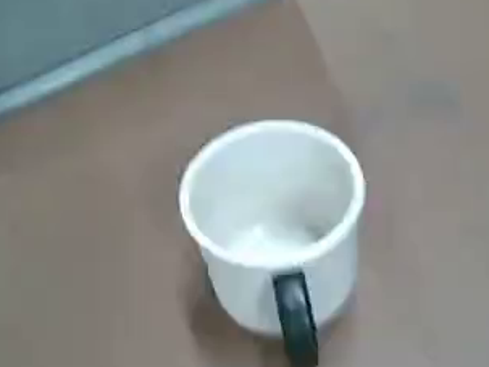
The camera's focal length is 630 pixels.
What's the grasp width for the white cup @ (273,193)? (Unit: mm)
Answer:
88 millimetres
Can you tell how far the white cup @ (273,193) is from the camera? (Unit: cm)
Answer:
37.8 centimetres
